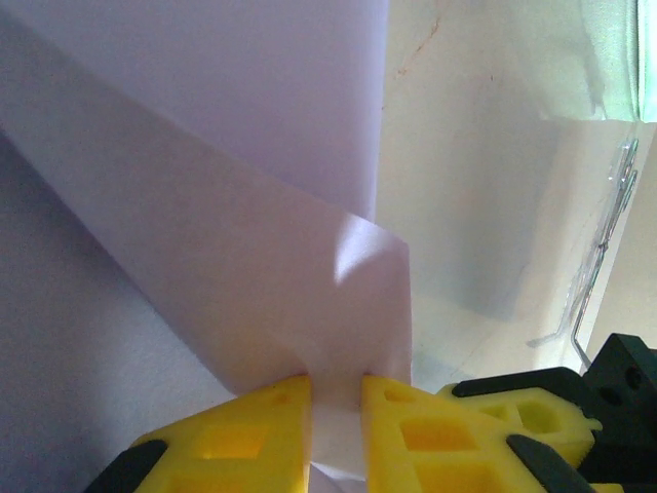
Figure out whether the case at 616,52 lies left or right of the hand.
I'm going with right.
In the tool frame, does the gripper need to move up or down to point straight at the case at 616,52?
The gripper should go up.
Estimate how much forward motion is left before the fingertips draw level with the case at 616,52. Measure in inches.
That'd be 9.1 in.
